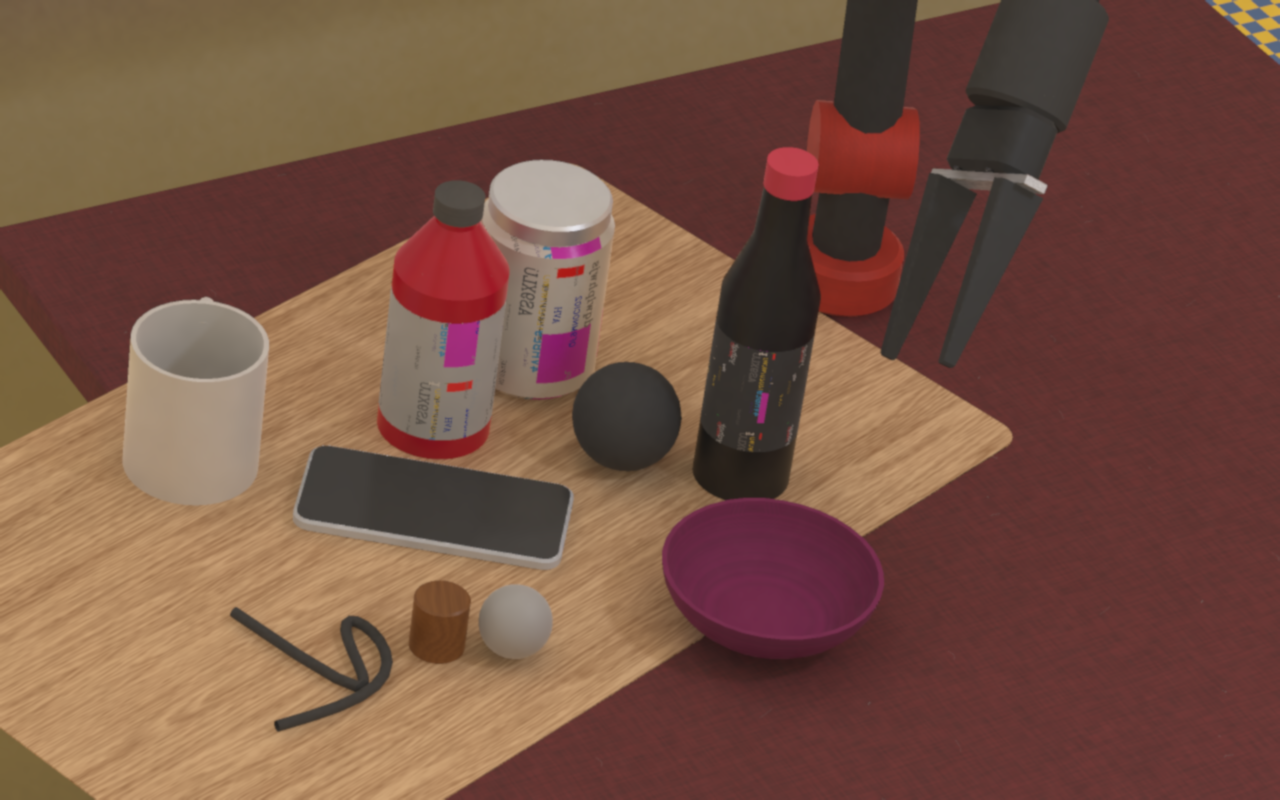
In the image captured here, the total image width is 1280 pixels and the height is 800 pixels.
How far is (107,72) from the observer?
3.158 meters

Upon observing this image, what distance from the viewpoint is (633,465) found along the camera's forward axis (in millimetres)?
2842

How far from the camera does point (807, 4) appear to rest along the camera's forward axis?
3472 mm

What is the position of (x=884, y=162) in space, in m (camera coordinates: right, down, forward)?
(0.154, -0.150, 2.965)

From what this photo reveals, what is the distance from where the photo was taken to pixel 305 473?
9.239ft

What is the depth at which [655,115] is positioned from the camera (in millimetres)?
3192

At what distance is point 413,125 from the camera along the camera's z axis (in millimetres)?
3334

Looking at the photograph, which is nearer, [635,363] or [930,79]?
[635,363]

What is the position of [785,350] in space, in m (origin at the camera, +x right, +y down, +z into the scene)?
(0.086, -0.029, 2.790)

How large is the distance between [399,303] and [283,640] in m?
0.234

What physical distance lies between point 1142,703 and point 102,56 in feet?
2.845

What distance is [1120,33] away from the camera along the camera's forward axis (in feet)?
10.991

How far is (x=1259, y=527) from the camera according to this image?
2901 millimetres

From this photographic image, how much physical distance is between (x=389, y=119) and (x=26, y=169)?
28.2 centimetres

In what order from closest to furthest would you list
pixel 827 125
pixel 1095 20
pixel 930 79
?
pixel 1095 20, pixel 827 125, pixel 930 79

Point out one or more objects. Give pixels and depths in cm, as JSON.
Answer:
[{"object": "bottle", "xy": [762, 343], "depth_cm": 278.4}]

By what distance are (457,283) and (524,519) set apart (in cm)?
14.7

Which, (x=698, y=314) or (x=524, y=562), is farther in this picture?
(x=698, y=314)
